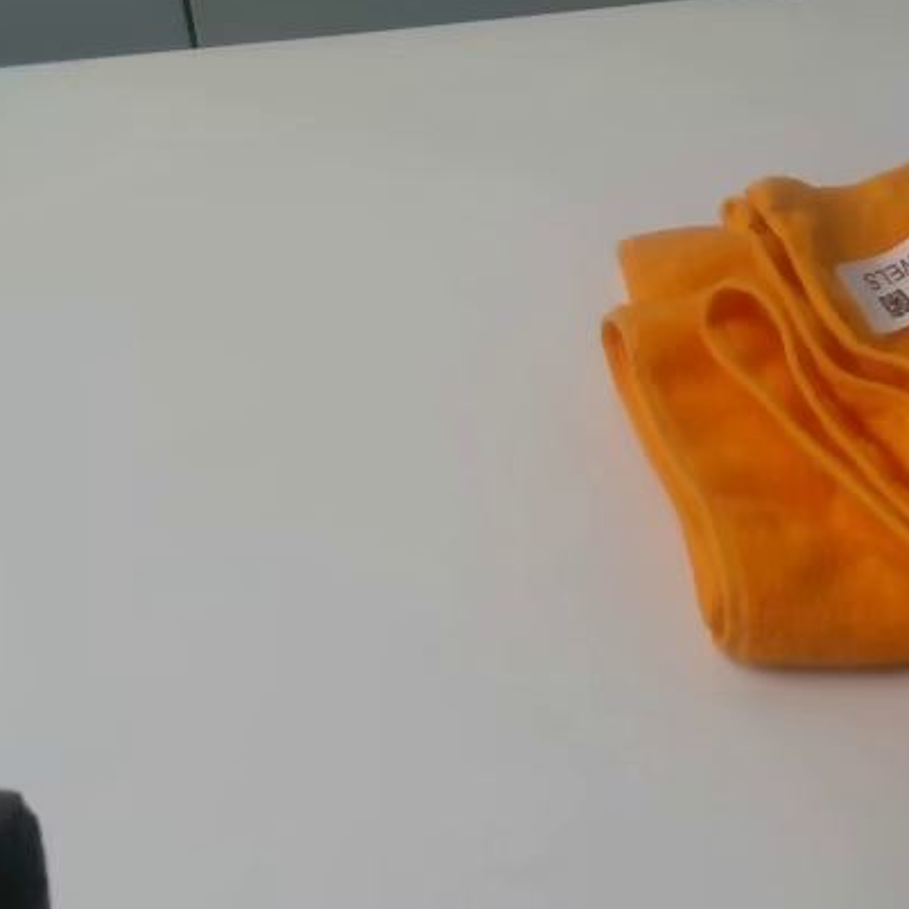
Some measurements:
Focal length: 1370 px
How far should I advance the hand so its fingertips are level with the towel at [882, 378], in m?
0.311 meters
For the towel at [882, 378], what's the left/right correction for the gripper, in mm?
Right by 139 millimeters
